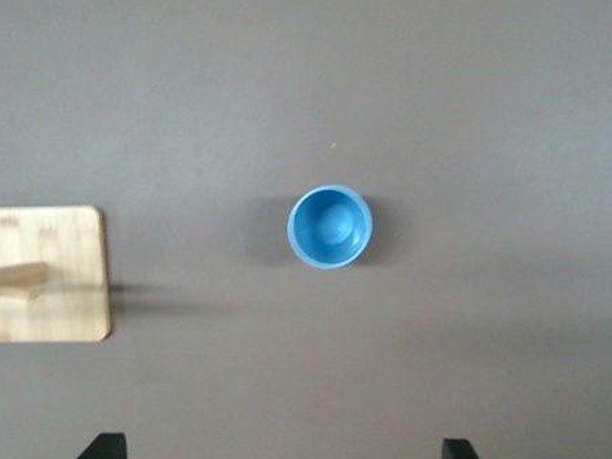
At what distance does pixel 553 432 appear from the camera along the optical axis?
24.15 inches

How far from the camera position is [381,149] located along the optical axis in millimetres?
610

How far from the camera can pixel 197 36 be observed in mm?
617

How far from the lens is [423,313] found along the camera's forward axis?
0.62m

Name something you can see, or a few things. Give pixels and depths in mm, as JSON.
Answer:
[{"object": "cup", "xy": [331, 226], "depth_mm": 608}]

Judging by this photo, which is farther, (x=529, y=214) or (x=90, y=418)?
(x=90, y=418)

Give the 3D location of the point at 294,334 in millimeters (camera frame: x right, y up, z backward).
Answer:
(-14, -124, -627)

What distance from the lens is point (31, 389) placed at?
0.65 meters

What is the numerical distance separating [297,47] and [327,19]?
0.147ft

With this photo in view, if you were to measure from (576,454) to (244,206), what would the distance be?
0.49m

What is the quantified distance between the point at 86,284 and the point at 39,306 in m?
0.07

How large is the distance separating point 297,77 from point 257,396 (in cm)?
37.5

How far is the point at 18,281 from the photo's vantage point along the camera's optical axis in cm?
55.0

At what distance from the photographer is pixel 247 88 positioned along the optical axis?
24.26 inches

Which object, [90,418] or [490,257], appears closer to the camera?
[490,257]

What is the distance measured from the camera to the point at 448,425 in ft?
2.04

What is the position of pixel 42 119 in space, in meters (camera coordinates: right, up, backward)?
(-0.305, 0.127, -0.632)
